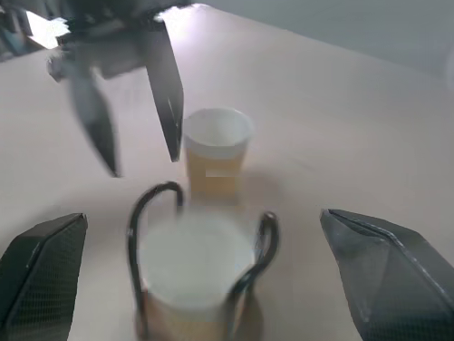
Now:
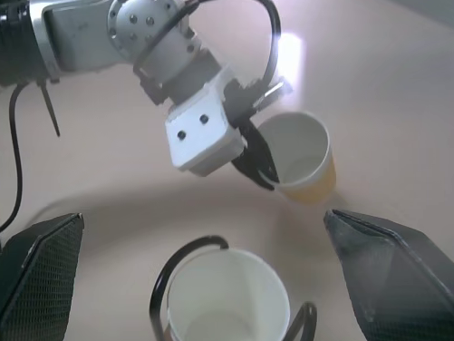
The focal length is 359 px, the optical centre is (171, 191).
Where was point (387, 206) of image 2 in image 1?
[303, 163]
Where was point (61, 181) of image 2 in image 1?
out of view
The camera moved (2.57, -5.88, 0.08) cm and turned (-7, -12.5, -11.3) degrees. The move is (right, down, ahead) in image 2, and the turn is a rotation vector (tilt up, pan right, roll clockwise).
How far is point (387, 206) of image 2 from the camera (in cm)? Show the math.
Same point in image 1: (303, 163)
Lens distortion: small
With the camera's turn undone = (303, 163) rotated by (7, 12.5, 11.3) degrees = (412, 151)
Parallax in y = 151 − 206 = -55 px
Pixels from centre = 151 − 191 = -40 px
Depth = (focal length × move down − pixels from centre × move ahead) ÷ parallax = (359 × (-5.88) − (-40) × 0.08) ÷ (-55) = (-2110.92 − (-3.2)) ÷ (-55) = -2107.72 ÷ (-55) = 38.3 cm
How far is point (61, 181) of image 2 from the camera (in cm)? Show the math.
Same point in image 1: out of view, so can't triangulate
Estimated depth ≈ 42.6 cm
